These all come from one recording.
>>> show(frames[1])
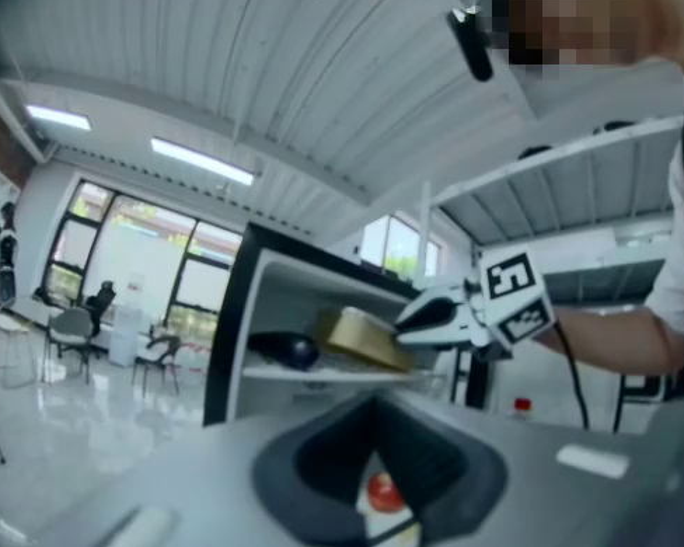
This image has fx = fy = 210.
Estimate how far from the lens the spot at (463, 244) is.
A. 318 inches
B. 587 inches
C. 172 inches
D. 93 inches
C. 172 inches
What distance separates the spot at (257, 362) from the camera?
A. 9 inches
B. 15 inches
A. 9 inches
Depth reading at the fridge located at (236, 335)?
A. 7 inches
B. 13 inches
A. 7 inches
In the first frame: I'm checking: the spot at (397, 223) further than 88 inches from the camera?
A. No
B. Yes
B. Yes
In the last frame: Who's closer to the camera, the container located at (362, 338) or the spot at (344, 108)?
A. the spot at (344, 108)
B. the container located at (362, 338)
B. the container located at (362, 338)
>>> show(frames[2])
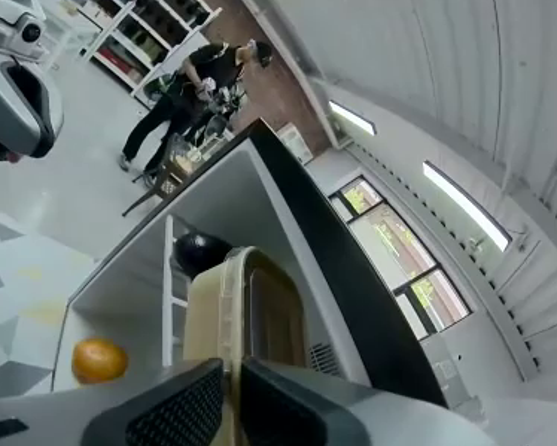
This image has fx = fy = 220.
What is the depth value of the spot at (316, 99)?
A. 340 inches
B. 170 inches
B. 170 inches
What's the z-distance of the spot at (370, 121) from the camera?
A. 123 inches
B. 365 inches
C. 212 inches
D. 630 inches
A. 123 inches
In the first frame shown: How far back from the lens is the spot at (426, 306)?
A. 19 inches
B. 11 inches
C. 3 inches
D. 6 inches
B. 11 inches
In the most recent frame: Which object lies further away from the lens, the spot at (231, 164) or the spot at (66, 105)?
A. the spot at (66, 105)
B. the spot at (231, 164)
A. the spot at (66, 105)
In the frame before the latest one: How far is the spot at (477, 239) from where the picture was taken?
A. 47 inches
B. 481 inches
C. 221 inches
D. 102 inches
A. 47 inches
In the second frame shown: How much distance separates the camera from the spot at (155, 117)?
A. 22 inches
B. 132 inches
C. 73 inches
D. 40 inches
C. 73 inches
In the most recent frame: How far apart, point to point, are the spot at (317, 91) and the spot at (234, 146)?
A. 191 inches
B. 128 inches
A. 191 inches
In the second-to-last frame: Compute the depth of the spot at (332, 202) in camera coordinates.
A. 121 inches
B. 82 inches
A. 121 inches
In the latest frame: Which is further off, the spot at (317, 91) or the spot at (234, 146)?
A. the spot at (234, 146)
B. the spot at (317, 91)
B. the spot at (317, 91)
